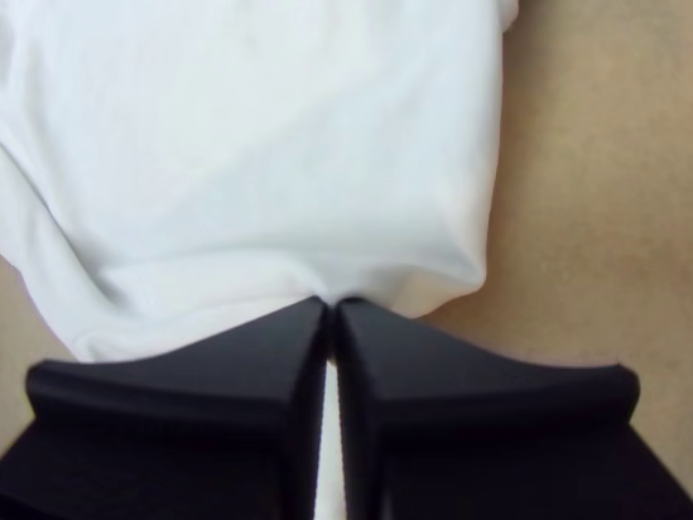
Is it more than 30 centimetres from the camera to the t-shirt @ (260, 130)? no
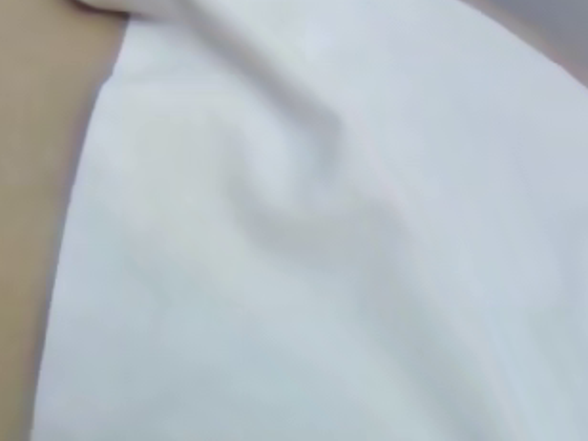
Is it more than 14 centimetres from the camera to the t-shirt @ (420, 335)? yes
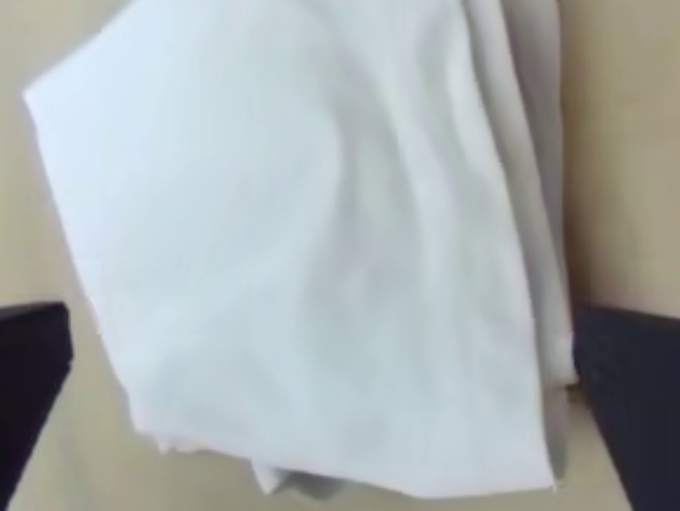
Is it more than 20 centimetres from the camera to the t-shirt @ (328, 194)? yes
